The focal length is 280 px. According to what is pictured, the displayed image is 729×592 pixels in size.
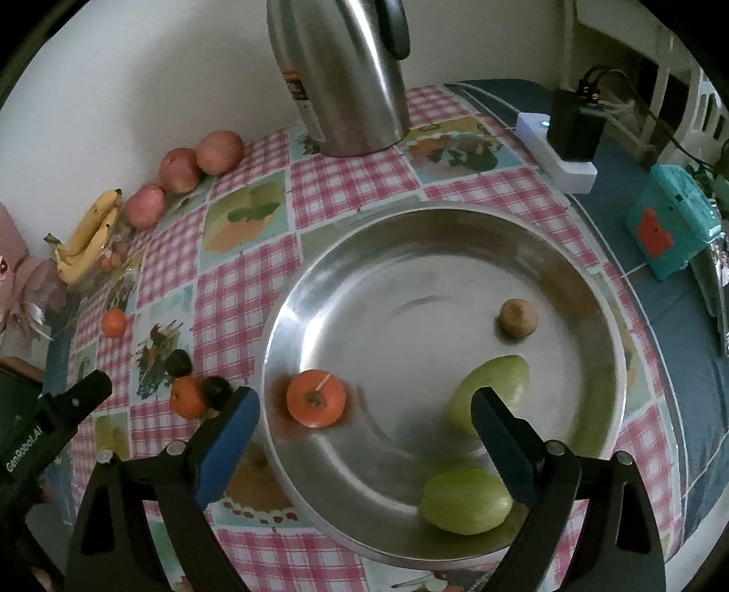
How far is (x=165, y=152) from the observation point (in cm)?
31.6

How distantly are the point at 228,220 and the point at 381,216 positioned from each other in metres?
0.19

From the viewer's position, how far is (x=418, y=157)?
0.25 meters

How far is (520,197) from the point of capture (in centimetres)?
20.6

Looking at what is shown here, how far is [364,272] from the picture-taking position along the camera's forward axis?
0.663 feet

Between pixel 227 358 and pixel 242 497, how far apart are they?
0.376 ft

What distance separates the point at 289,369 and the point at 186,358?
0.365 feet

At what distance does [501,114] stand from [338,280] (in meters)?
0.31

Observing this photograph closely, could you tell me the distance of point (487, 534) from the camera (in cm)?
10.6

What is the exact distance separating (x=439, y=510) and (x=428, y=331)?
0.11 meters

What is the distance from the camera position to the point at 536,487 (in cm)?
5.6

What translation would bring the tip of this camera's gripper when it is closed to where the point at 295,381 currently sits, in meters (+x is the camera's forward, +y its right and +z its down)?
(0.032, -0.042, 0.005)

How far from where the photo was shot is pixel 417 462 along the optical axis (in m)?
0.15

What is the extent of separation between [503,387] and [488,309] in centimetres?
6.6

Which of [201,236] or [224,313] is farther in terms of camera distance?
[201,236]

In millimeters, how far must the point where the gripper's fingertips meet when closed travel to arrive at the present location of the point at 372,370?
52

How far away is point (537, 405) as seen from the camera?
145 mm

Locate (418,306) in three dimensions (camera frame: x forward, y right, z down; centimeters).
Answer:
(19.1, 3.8, -0.4)

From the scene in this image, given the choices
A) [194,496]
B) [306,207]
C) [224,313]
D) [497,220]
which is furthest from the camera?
[306,207]

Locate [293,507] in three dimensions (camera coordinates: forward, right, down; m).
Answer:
(0.154, -0.048, 0.133)

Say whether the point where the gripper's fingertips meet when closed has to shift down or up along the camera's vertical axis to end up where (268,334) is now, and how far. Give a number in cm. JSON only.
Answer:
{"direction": "up", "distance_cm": 2.3}

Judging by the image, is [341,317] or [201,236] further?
[201,236]

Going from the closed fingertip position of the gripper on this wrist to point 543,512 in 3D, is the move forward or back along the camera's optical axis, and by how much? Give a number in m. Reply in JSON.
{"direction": "back", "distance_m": 0.087}

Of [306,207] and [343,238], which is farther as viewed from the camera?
[306,207]

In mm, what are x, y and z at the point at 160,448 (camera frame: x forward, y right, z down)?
(192, -195, 130)

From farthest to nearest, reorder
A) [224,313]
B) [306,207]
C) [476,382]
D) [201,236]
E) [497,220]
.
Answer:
[201,236]
[306,207]
[224,313]
[497,220]
[476,382]

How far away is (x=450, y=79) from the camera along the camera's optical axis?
12.47 inches
